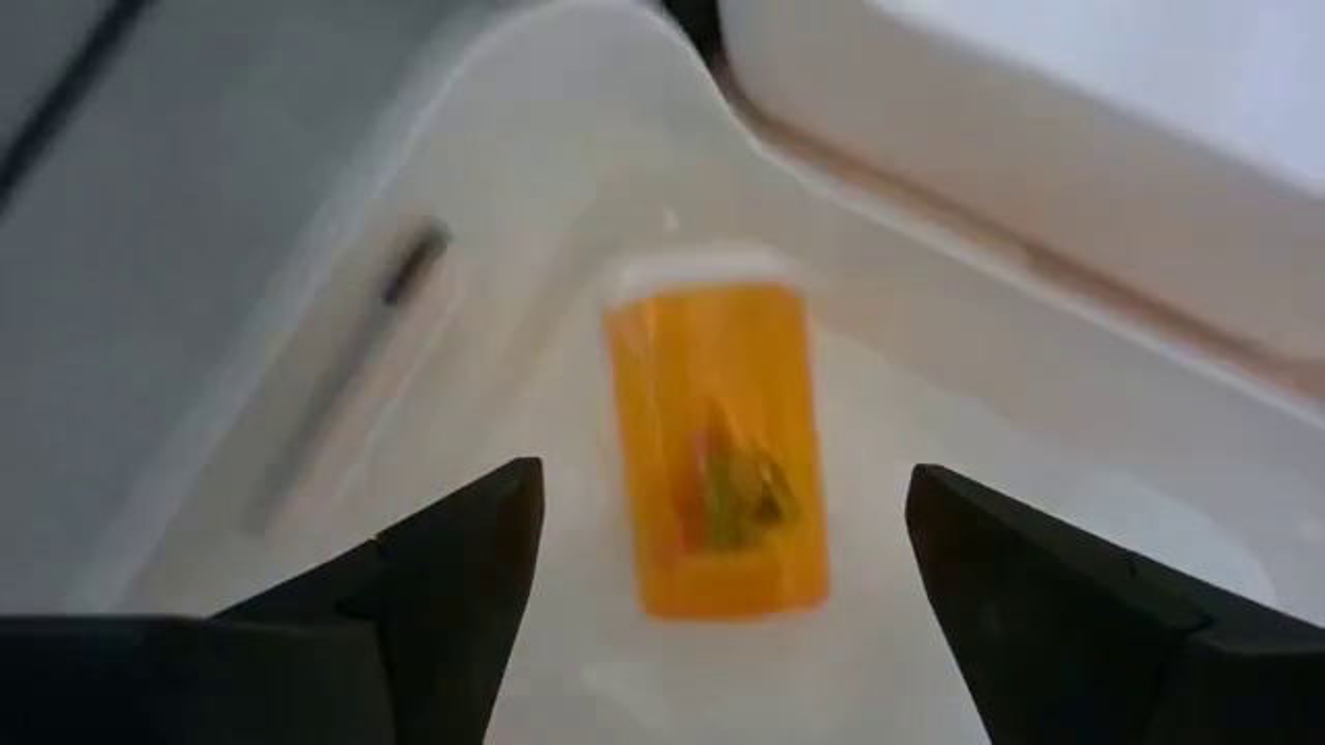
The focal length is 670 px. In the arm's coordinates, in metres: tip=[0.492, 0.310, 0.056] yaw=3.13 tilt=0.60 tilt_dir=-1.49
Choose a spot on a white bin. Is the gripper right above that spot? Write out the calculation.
White bin: pixel (576, 154)
Going straight down, the gripper lands at: (727, 506)
Gap right in the image ~ -0.037 m
Gap up in the image ~ 0.091 m
Image right, in the arm's axes = (cos(yaw), sin(yaw)) = (cos(3.13), sin(3.13)) = (-1.000, 0.012)
Image up, in the arm's axes = (-sin(yaw), cos(yaw)) = (-0.012, -1.000)
Move = gap right * image right + gap up * image up = -0.037 * (-1.000, 0.012) + 0.091 * (-0.012, -1.000) = (0.036, -0.091) m
Target = tip + move = (0.492, 0.310) + (0.036, -0.091) = (0.528, 0.219) m
Distance to move = sqrt(0.036**2 + (-0.091)**2) = 0.098 m
Lined up (within 0.02 m)? 0.098 >= 0.02, so no
